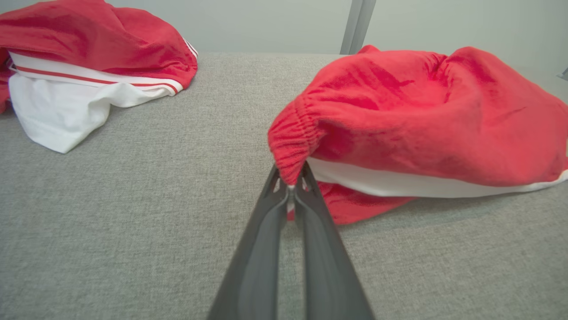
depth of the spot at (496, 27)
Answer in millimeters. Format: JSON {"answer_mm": 678}
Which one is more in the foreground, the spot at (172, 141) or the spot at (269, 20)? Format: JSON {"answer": "spot at (172, 141)"}
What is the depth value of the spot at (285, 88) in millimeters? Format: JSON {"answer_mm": 252}
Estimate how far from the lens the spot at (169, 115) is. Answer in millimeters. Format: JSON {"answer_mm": 205}
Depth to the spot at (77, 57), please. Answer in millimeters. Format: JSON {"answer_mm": 202}
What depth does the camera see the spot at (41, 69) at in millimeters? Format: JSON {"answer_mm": 188}
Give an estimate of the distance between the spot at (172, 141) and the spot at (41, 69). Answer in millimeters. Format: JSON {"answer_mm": 148}
